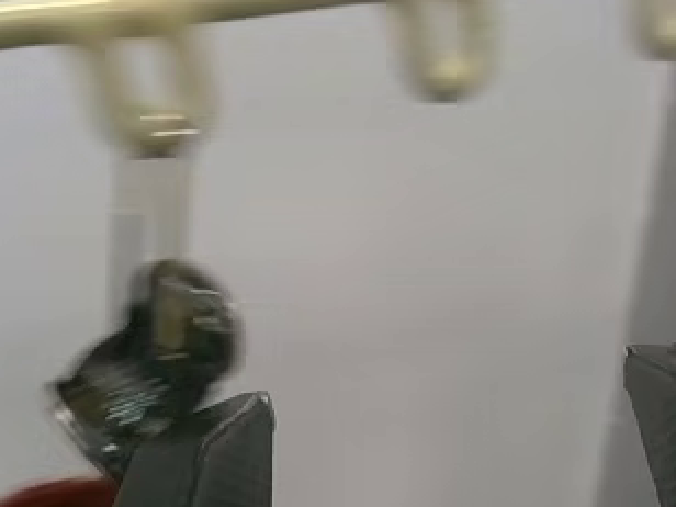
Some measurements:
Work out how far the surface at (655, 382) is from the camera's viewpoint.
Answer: I'd estimate 9.3 centimetres.
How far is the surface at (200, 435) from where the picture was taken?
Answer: It's about 8.3 centimetres away.
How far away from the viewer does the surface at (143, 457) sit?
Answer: 8.2 centimetres.
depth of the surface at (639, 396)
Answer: I'd say 10.0 centimetres.
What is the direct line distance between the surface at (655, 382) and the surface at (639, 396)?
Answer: Around 0.7 centimetres, point to point.
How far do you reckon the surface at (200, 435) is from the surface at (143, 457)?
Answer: The distance is about 0.6 centimetres.
